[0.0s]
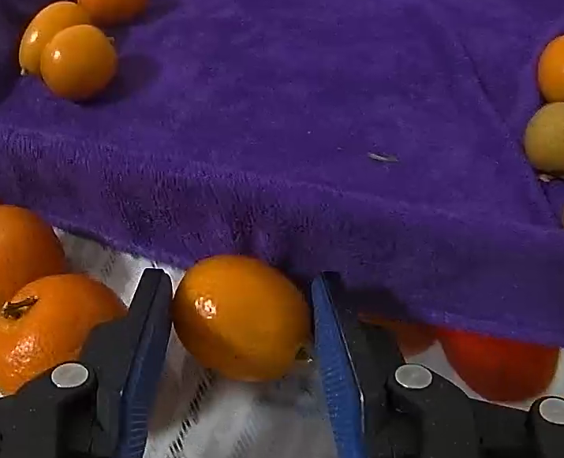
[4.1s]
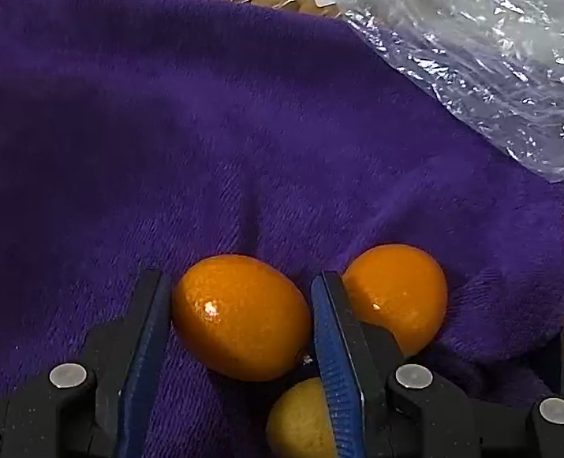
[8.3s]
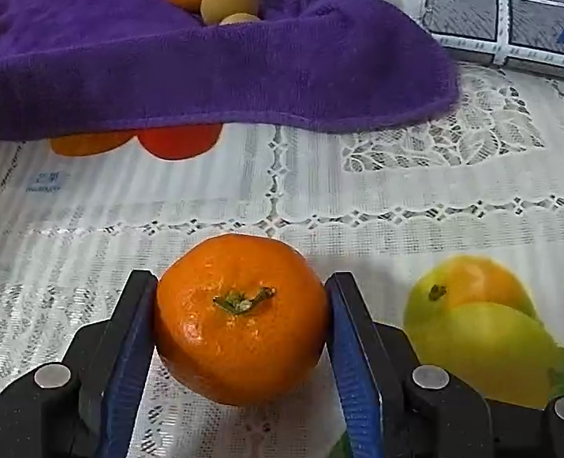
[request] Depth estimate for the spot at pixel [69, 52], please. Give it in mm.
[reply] 176 millimetres
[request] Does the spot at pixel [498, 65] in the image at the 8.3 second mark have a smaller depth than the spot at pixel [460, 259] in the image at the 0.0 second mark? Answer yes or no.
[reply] No
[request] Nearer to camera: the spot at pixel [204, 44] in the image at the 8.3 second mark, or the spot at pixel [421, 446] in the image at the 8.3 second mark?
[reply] The spot at pixel [421, 446] in the image at the 8.3 second mark
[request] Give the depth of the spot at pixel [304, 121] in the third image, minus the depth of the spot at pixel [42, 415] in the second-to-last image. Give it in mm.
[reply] 115 millimetres
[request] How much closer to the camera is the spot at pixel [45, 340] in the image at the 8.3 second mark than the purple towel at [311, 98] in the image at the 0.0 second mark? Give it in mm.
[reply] 45 millimetres
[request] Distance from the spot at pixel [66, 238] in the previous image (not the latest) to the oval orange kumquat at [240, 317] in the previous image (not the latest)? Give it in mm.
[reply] 80 millimetres
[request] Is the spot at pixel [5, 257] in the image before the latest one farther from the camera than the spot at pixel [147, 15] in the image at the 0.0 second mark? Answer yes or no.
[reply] No
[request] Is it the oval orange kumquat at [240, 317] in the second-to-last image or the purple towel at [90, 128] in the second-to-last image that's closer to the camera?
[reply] The oval orange kumquat
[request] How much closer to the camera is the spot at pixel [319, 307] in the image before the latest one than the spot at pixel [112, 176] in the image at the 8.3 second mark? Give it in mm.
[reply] 71 millimetres
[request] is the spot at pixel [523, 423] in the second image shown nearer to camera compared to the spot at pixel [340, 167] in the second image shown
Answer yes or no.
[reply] Yes
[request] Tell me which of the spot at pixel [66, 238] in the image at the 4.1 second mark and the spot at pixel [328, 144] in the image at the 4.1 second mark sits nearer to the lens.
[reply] The spot at pixel [66, 238] in the image at the 4.1 second mark
